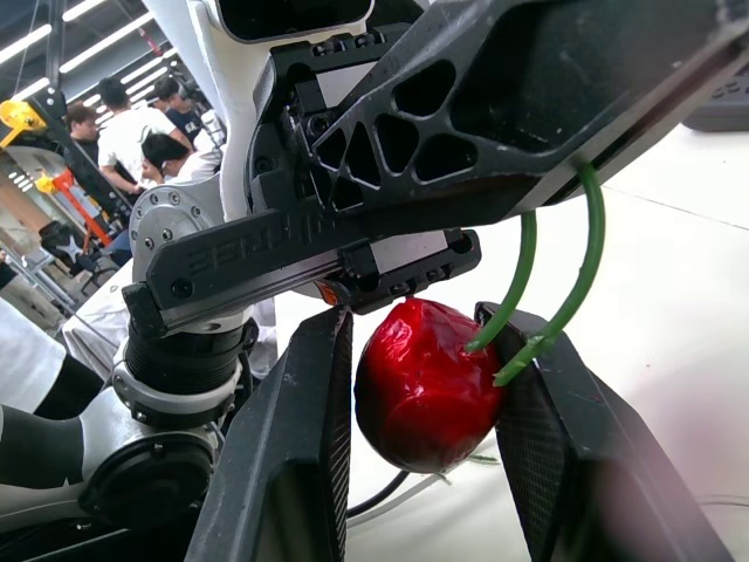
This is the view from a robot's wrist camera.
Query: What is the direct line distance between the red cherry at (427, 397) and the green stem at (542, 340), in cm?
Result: About 1.9 cm.
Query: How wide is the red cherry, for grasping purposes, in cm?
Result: About 2.6 cm.
